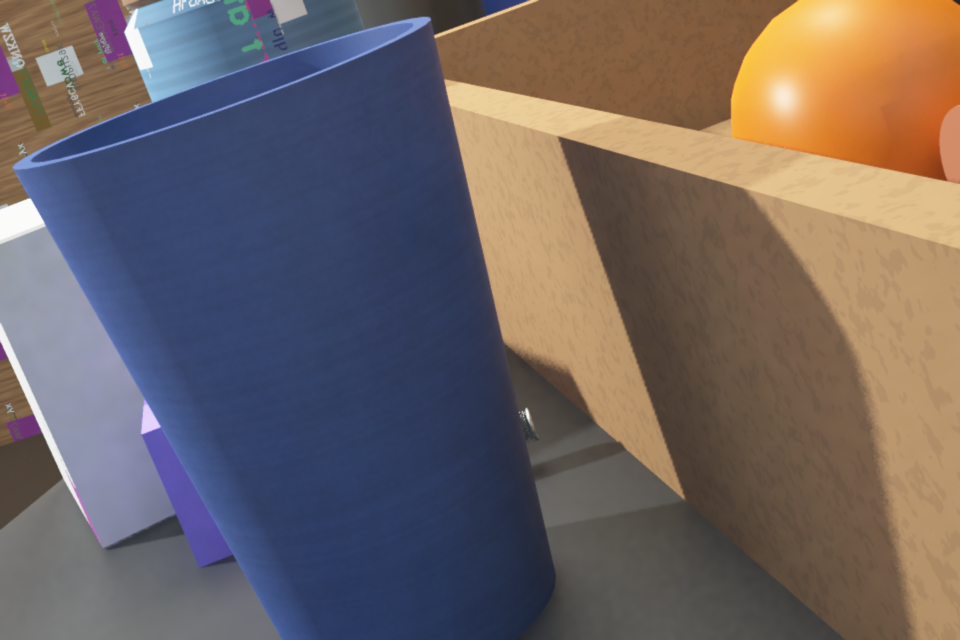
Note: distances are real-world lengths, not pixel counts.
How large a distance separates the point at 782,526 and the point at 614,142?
7.0cm

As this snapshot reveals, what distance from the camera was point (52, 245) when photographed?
0.334 metres

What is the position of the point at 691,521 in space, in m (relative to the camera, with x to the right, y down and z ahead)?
(0.040, 0.038, 0.263)

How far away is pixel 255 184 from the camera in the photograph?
0.203 meters

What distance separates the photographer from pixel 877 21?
0.317 meters

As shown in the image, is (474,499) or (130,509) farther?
(130,509)

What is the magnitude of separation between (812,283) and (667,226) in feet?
0.159

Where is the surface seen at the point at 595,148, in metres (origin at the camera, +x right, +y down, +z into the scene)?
(0.020, -0.029, 0.238)

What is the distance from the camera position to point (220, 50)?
0.379 m

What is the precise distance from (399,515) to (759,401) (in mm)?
61

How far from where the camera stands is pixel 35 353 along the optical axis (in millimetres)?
336

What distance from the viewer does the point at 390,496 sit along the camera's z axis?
0.737ft

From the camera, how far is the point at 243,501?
22.9cm

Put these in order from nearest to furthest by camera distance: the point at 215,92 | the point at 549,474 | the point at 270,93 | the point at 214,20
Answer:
the point at 270,93
the point at 215,92
the point at 549,474
the point at 214,20

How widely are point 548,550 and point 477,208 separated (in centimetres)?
12.9

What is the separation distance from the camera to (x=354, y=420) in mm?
219

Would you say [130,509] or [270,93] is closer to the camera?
[270,93]
